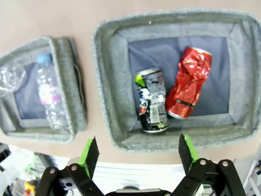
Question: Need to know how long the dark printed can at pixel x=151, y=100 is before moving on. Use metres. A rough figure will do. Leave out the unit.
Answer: 0.11

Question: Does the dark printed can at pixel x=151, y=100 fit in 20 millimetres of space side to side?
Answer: no

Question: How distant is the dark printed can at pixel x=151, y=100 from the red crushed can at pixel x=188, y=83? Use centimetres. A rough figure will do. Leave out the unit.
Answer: 7

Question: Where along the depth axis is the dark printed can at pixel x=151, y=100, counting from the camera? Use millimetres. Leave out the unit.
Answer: 252

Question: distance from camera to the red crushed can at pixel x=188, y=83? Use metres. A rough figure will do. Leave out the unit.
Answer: 0.24

